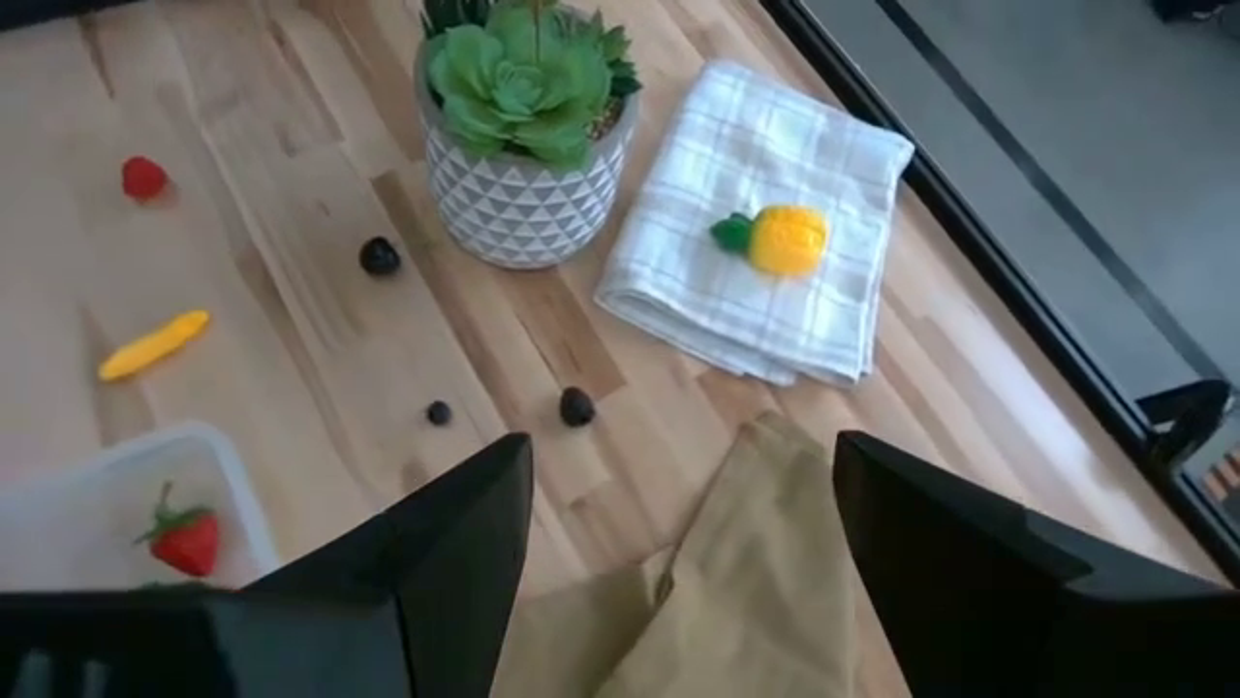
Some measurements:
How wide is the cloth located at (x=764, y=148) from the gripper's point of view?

The cloth located at (x=764, y=148) is roughly 19.7 cm across.

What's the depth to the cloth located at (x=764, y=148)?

The picture puts the cloth located at (x=764, y=148) at a depth of 51.1 cm.

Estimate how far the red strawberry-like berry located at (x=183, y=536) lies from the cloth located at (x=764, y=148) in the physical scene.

A straight line from the cloth located at (x=764, y=148) to the red strawberry-like berry located at (x=183, y=536) would be 47.1 cm long.

